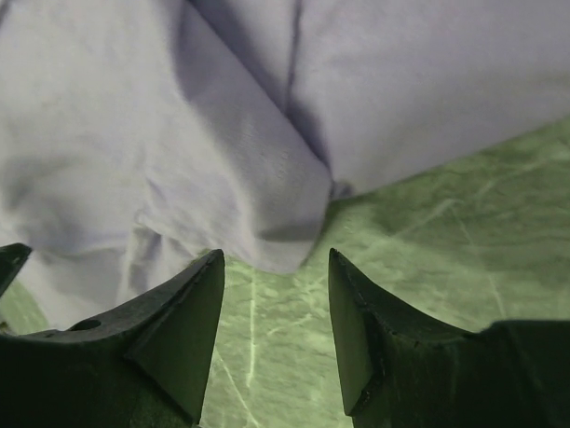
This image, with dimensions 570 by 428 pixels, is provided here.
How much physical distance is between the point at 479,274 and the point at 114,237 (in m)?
0.250

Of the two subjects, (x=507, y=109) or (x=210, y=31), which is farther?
(x=210, y=31)

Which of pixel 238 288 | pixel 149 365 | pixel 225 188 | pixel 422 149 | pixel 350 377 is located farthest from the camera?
pixel 238 288

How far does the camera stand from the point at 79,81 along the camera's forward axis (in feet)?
0.697

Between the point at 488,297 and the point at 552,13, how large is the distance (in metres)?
0.100

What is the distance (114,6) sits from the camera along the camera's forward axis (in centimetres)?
17.4

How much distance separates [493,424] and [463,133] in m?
0.106

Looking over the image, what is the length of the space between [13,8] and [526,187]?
27.7cm

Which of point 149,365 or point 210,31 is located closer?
point 149,365

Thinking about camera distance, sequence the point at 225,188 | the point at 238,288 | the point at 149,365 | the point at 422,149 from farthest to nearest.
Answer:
the point at 238,288
the point at 225,188
the point at 422,149
the point at 149,365

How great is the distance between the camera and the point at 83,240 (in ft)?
1.029

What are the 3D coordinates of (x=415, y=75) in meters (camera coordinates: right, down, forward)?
(0.043, -0.046, 0.120)

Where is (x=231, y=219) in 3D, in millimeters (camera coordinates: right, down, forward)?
(-25, 3, 169)

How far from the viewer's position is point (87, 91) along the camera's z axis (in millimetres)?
213

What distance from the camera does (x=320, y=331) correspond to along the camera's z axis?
20.8 centimetres

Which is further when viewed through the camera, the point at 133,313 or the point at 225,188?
the point at 225,188

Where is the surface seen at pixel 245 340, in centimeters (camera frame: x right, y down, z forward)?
(-2.8, 8.8, 25.6)

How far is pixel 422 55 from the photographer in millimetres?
117

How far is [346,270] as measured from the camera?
11.7cm

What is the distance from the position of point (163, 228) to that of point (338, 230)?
0.297 ft

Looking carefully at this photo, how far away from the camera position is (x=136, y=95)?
193mm

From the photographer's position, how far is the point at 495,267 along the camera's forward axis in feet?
0.451

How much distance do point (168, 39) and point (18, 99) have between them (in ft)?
0.602
